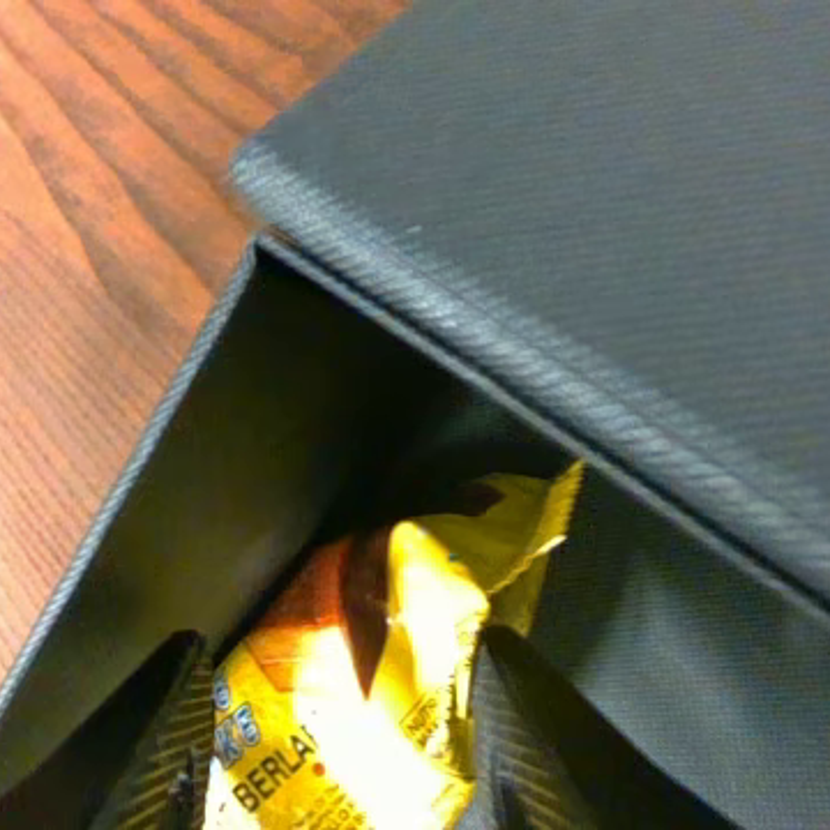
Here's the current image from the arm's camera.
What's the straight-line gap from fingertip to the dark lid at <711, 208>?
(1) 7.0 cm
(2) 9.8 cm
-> 1
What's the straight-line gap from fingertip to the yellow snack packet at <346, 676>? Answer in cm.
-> 1.3 cm
